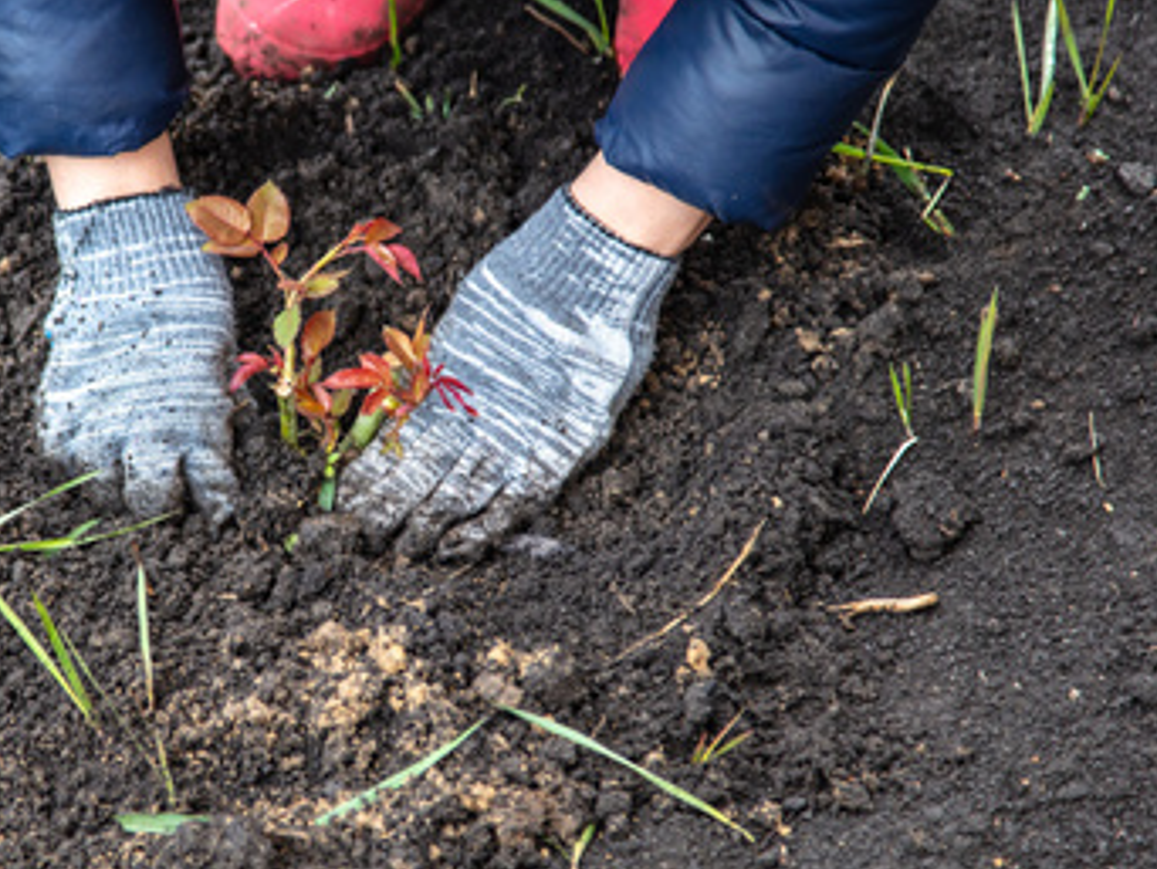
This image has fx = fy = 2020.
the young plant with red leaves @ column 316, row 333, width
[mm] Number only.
125
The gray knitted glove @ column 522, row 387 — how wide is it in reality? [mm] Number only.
94
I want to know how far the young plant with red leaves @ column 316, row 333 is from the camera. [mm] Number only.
897
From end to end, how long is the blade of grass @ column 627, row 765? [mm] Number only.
114
